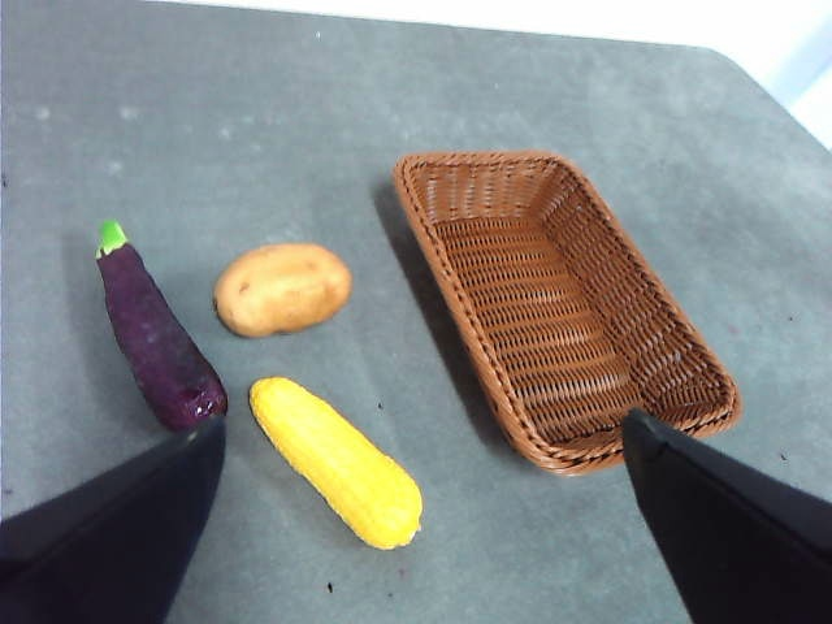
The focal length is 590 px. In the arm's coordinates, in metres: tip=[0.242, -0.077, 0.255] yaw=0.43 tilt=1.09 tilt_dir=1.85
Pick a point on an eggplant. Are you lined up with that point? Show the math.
Eggplant: at (157, 338)
Going straight down, the gripper lands: below the image
Error right in the image: about -0.113 m
Error up in the image: about 0.159 m
Image right, in the arm's axes = (cos(yaw), sin(yaw)) = (cos(0.43), sin(0.43)) = (0.909, 0.417)
Image up, in the arm's axes = (-sin(yaw), cos(yaw)) = (-0.417, 0.909)
Move = error right * image right + error up * image up = -0.113 * (0.909, 0.417) + 0.159 * (-0.417, 0.909) = (-0.169, 0.097) m
New position = tip + move = (0.242, -0.077) + (-0.169, 0.097) = (0.073, 0.020) m
Distance to move = sqrt((-0.169)^2 + 0.097^2) = 0.195 m
Lined up (within 0.02 m)? 0.195 >= 0.02, so no
